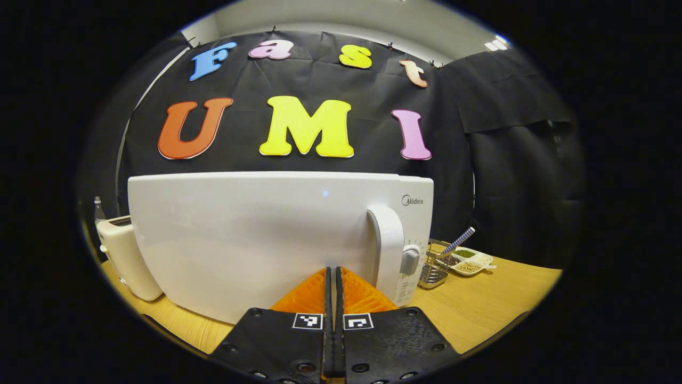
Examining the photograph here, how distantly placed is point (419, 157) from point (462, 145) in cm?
39.9

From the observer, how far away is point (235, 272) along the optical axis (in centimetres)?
12.8

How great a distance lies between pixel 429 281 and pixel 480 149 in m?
0.889

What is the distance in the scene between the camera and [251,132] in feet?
1.608

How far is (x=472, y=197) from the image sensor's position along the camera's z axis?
0.770 metres

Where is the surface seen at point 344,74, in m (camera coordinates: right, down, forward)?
(0.025, -0.635, 0.609)

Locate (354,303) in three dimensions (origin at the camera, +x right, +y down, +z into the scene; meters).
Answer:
(0.009, 0.076, 0.086)

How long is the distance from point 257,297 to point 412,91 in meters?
1.048

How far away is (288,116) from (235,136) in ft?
0.681

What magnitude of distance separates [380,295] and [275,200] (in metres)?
0.116

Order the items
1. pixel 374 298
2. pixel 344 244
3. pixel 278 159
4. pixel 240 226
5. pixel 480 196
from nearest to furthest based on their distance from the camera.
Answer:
pixel 374 298, pixel 240 226, pixel 344 244, pixel 278 159, pixel 480 196

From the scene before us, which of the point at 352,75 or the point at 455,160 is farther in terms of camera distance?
the point at 455,160

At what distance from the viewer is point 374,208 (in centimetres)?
15.6

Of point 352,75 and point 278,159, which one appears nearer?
point 278,159

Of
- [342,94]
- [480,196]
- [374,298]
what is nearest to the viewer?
[374,298]

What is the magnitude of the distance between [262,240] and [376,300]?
0.351 ft

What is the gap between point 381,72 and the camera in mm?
656

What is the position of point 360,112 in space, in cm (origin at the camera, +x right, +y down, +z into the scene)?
(8.8, -38.2, 62.1)

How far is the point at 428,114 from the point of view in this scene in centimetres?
69.9

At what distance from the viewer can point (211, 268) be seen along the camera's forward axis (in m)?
0.121

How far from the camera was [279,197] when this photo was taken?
0.137 m

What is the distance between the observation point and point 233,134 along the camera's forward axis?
46.6 cm

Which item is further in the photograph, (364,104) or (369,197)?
(364,104)
